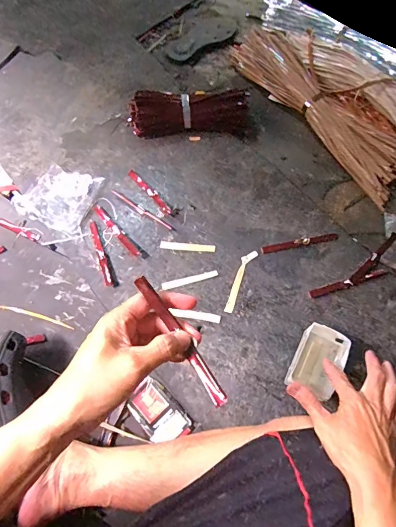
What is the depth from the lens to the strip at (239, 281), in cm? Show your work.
Edge pixels: (252, 251), (224, 312)
Real span parallel to the image plane ≈ 11.9 cm
Span in pixels = √((252 - 224)² + (312 - 251)²) = 67 px
Focal length ≈ 370 px
Depth = focal length × real span / span in pixels = 370 × 11.9 / 67 = 65.7 cm
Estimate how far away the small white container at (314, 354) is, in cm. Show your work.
Edge pixels: (333, 329), (308, 388)
Real span parallel to the image plane ≈ 9.8 cm
Span in pixels = √((333 - 308)² + (388 - 329)²) = 64 px
Depth = focal length × real span / span in pixels = 370 × 9.8 / 64 = 56.7 cm
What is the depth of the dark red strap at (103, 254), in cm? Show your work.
Edge pixels: (90, 222), (114, 287)
Real span parallel to the image plane ≈ 12.6 cm
Span in pixels = √((114 - 90)² + (287 - 222)²) = 69 px
Depth = focal length × real span / span in pixels = 370 × 12.6 / 69 = 67.6 cm
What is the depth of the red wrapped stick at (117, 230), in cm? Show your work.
Edge pixels: (94, 206), (139, 256)
Real span parallel to the image plane ≈ 12.6 cm
Span in pixels = √((139 - 94)² + (256 - 206)²) = 67 px
Depth = focal length × real span / span in pixels = 370 × 12.6 / 67 = 69.6 cm
